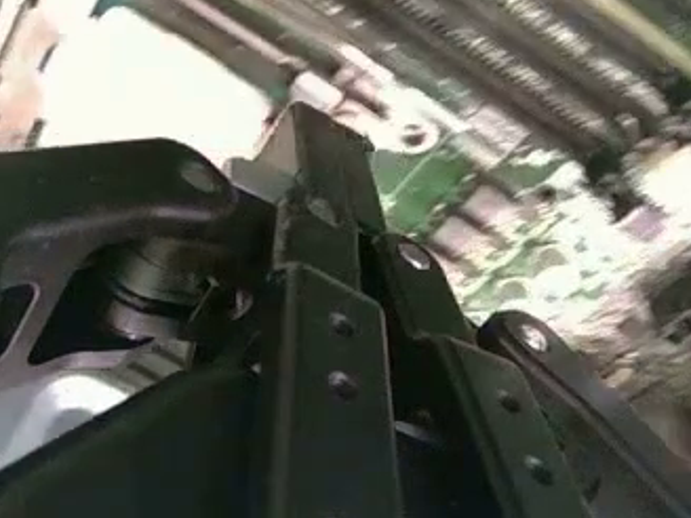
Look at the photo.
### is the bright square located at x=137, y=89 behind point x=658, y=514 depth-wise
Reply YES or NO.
YES

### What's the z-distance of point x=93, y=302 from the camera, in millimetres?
110 millimetres

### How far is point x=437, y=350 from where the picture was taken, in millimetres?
105 millimetres

